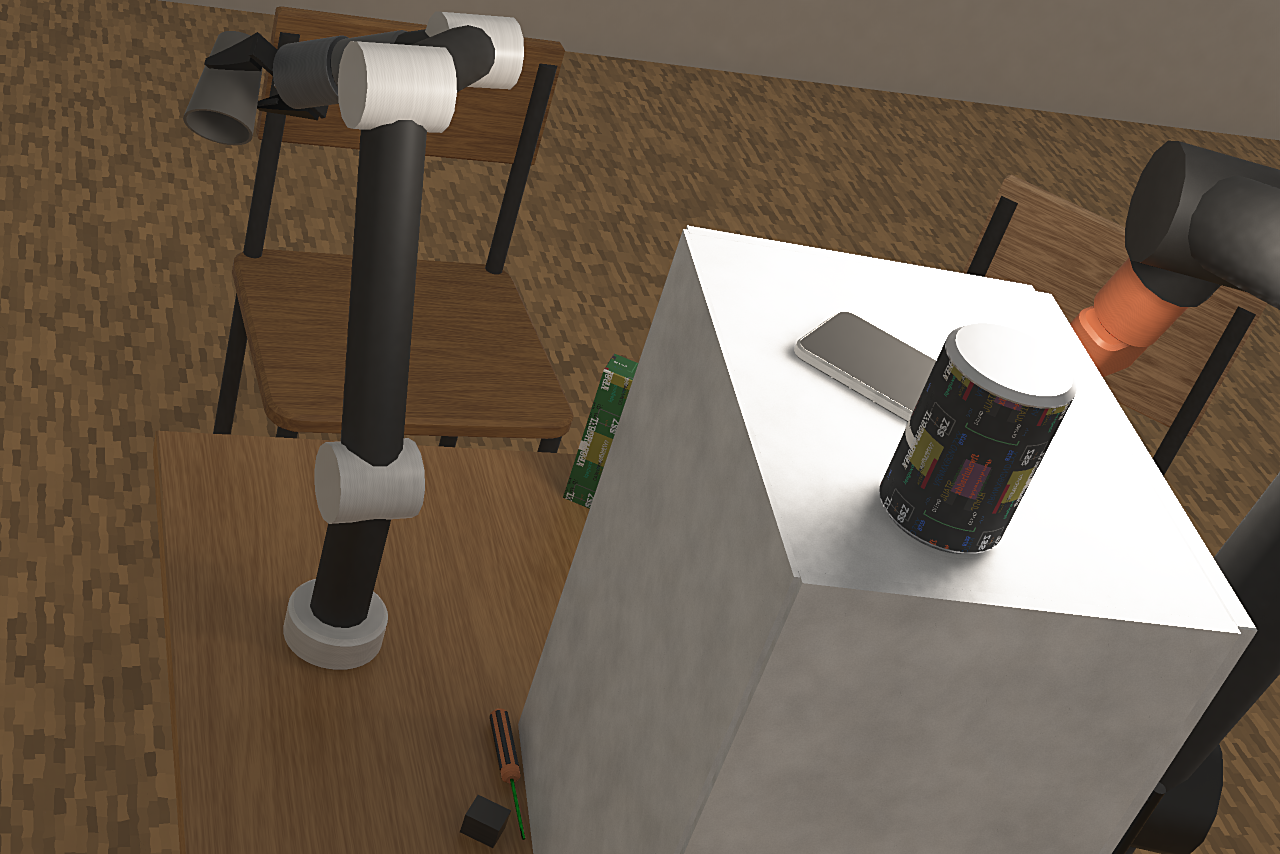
Input: If you measured straight from the cup @ (225,99) to the block @ (485,821) with a ruler, what would you get?
1: 5.0 ft
2: 2.4 ft
Output: 2: 2.4 ft
Input: If you measured straight from the can @ (976,437) to the screwdriver @ (506,754) with a ruler, what would you get?
1: 4.3 ft
2: 2.0 ft
Output: 2: 2.0 ft
Input: If you measured straight from the surface at (197,833) to the surface at (532,711) with a ruler, what would you get?
1: 1.8 ft
2: 3.6 ft
3: 0.9 ft
4: 0.5 ft
Output: 3: 0.9 ft
Input: If you measured straight from the surface at (536,186) to the surface at (344,243) with a ruler, what would you get?
1: 1.0 ft
2: 0.3 ft
3: 0.5 ft
4: 2.0 ft
Output: 4: 2.0 ft
Input: If you measured straight from the surface at (355,578) to the surface at (1175,208) with a ruler, what would you get?
1: 2.4 ft
2: 1.2 ft
3: 5.0 ft
Output: 1: 2.4 ft
